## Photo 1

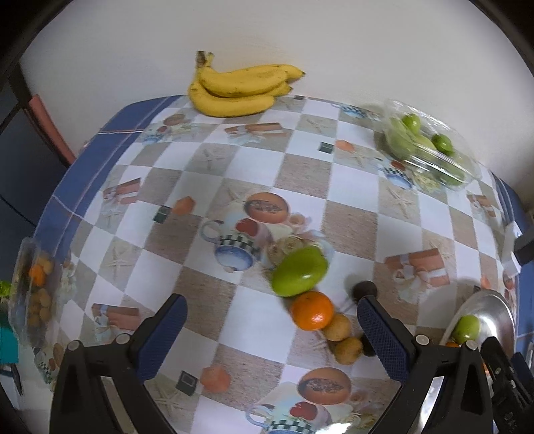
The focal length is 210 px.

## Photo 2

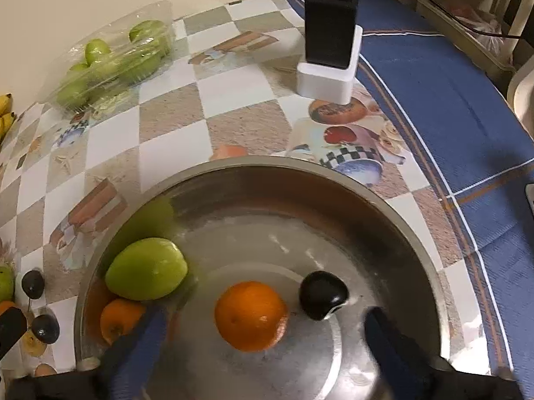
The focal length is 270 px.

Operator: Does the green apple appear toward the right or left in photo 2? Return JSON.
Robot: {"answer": "left"}
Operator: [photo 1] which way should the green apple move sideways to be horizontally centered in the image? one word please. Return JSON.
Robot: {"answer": "left"}
